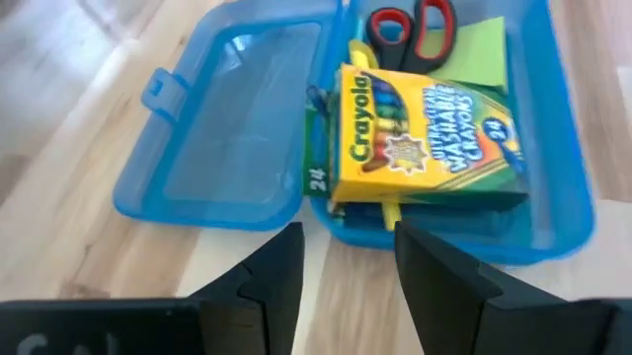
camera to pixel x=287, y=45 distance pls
0.293 m.
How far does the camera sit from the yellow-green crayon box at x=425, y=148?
0.168 m.
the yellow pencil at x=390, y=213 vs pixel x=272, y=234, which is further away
Pixel x=272, y=234.
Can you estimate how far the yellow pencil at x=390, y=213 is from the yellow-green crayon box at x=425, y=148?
0.040 m.
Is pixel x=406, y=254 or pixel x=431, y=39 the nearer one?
Pixel x=406, y=254.
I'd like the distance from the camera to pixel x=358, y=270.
0.191 m.
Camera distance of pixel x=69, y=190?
0.249 m.
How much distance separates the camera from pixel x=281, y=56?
0.287 m.
